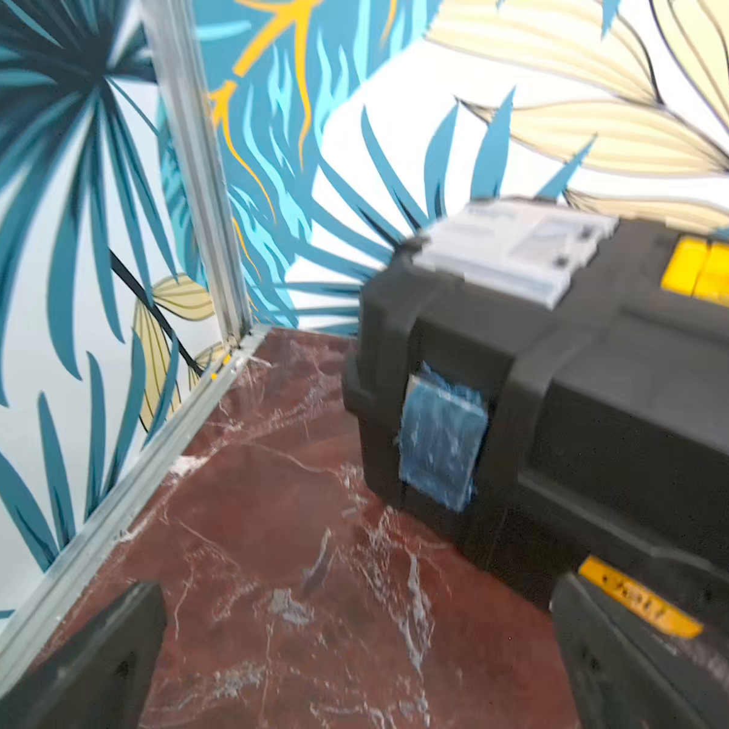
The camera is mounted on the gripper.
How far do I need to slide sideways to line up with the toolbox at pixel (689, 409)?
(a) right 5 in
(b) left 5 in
a
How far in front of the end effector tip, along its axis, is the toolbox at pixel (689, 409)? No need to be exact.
3 in.
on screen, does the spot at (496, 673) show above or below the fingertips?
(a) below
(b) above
a
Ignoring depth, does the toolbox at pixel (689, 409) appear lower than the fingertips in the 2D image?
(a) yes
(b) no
b
